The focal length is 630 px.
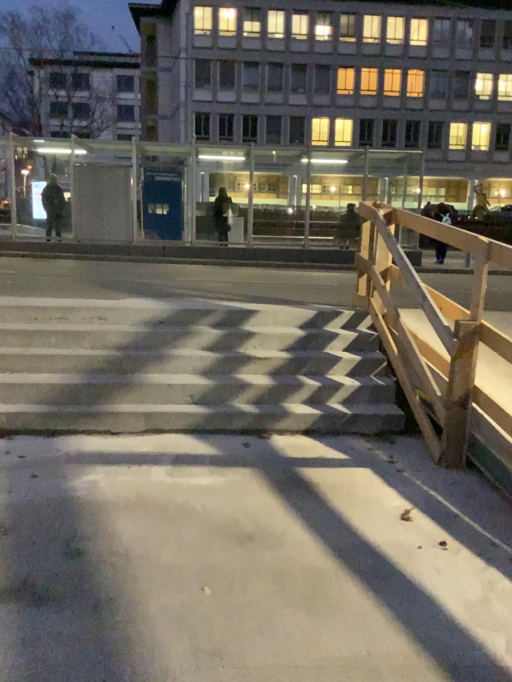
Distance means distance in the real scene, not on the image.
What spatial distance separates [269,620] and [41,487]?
1.83 m

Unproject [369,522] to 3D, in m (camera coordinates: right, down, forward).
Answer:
(0.62, 0.98, 3.40)

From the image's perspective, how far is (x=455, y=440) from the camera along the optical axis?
164 inches

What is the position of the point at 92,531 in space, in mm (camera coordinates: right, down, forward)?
(-823, 959, 3183)

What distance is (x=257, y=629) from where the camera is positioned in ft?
7.94

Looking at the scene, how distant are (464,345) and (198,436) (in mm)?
2045

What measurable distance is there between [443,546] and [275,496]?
101 centimetres

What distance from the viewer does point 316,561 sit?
297 cm

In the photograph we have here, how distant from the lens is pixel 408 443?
4.75 metres

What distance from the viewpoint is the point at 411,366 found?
488 centimetres

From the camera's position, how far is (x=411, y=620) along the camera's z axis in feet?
8.21

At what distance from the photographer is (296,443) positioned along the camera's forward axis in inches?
185

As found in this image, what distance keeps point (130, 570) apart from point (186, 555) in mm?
277

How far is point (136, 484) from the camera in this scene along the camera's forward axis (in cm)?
383

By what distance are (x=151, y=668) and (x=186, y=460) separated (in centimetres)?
211

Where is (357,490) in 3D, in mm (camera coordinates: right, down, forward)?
(626, 916, 3849)

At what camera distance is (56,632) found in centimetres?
238
